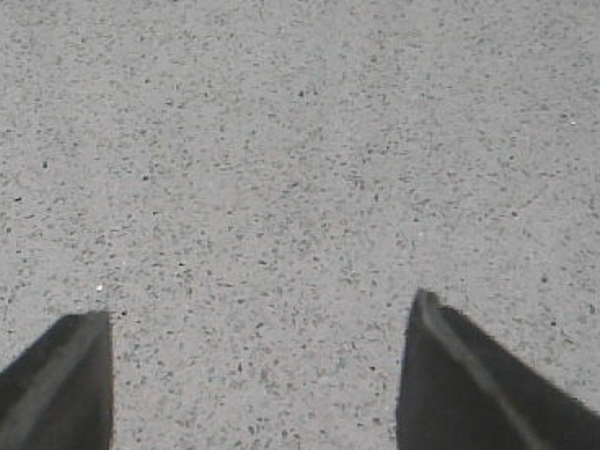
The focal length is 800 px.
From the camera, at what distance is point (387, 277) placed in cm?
32.7

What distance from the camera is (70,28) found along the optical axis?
425mm

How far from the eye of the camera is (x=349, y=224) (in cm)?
34.3

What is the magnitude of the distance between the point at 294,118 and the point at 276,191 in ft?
0.152

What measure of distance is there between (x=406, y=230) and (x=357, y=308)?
44 mm

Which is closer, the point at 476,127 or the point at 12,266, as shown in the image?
the point at 12,266

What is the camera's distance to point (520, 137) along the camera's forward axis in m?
0.373

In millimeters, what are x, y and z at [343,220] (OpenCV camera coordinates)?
(18, -2, 345)

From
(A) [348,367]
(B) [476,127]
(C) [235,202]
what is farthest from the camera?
(B) [476,127]

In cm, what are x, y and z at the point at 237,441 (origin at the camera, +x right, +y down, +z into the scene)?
(-2.2, 7.6, 28.7)

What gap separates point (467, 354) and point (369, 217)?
244mm

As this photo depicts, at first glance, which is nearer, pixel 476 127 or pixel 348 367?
pixel 348 367

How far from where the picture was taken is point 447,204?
0.350 metres

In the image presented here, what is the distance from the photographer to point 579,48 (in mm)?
409

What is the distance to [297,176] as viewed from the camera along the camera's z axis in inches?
14.16

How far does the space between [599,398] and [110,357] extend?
22.7 cm

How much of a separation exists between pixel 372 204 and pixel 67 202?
0.135 metres

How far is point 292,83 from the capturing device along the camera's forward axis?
396mm

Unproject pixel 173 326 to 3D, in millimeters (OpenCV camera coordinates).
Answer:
(-50, 40, 314)

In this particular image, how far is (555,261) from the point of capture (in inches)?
13.05

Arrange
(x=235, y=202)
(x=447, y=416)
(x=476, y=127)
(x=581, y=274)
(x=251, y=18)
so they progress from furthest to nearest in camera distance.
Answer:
(x=251, y=18) → (x=476, y=127) → (x=235, y=202) → (x=581, y=274) → (x=447, y=416)

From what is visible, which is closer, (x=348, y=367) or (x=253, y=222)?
(x=348, y=367)

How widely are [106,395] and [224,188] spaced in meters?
0.245
